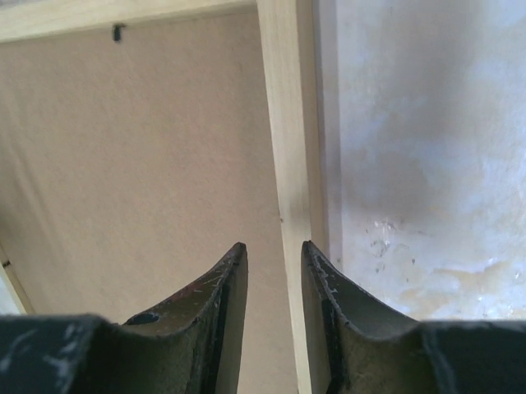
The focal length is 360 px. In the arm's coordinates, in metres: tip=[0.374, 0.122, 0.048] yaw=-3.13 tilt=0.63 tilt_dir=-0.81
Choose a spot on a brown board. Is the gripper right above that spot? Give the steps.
Brown board: at (108, 131)
Where the gripper would land: (291, 230)
Gap right in the image ~ -0.127 m
Gap up in the image ~ 0.029 m
Image right, in the arm's axes = (cos(yaw), sin(yaw)) = (cos(-3.13), sin(-3.13)) = (-1.000, -0.012)
Image up, in the arm's axes = (-sin(yaw), cos(yaw)) = (0.012, -1.000)
Move = gap right * image right + gap up * image up = -0.127 * (-1.000, -0.012) + 0.029 * (0.012, -1.000) = (0.127, -0.027) m
Target = tip + move = (0.374, 0.122) + (0.127, -0.027) = (0.501, 0.095) m
Distance to move = sqrt(0.127**2 + (-0.027)**2) = 0.130 m
Lined up (within 0.02 m)? 0.130 >= 0.02, so no
